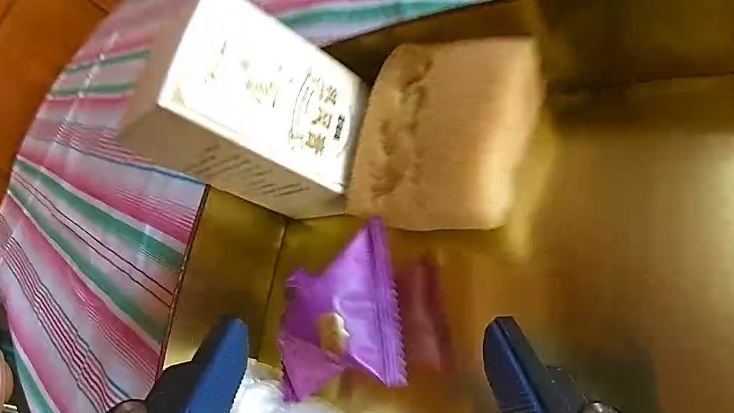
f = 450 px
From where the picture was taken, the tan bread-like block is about 0.14 m away.
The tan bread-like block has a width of 0.06 m.
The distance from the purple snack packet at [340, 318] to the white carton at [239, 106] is 0.07 m.
